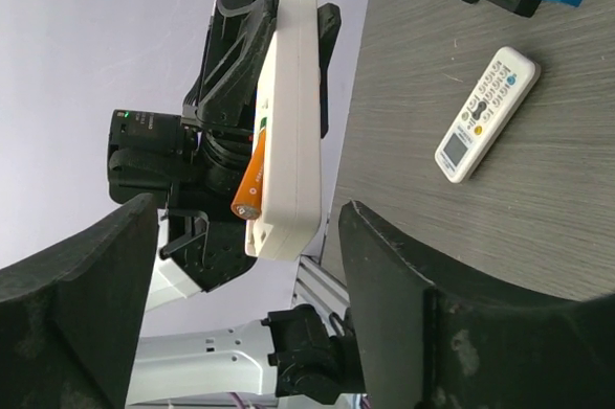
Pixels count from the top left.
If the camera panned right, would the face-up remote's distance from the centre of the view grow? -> no
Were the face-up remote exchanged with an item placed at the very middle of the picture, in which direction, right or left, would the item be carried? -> right
